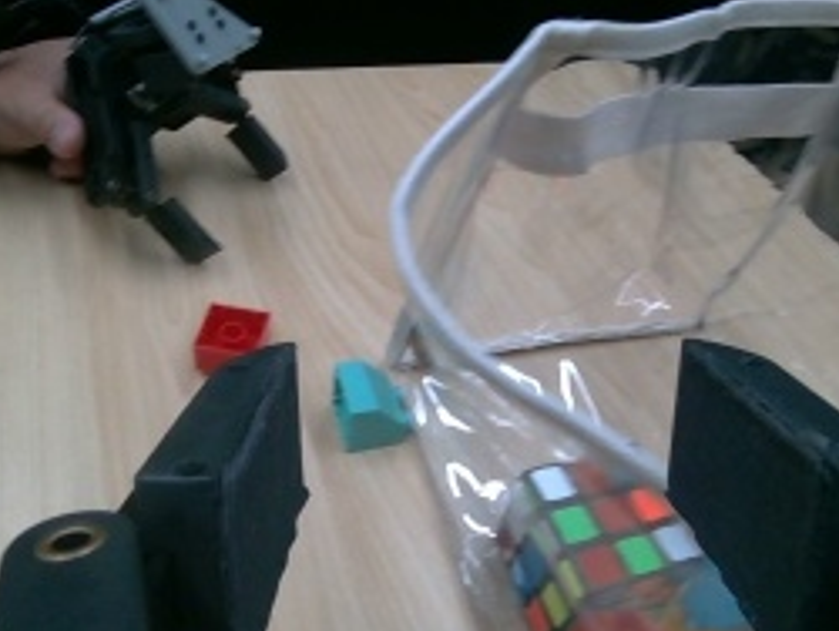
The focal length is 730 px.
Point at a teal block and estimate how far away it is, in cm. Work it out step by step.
Position in the image: (374, 417)
Endpoints: (358, 361), (379, 446)
Apparent size = sqrt((379 - 358)^2 + (446 - 361)^2) = 88 px
True size: about 4.2 cm
Distance = focal length * true size / apparent size = 730 * 4.2 / 88 = 34.8 cm
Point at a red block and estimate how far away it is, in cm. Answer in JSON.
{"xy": [233, 327], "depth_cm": 36.8}
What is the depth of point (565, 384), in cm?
40.5
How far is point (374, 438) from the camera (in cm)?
35.0
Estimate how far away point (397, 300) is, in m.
0.432
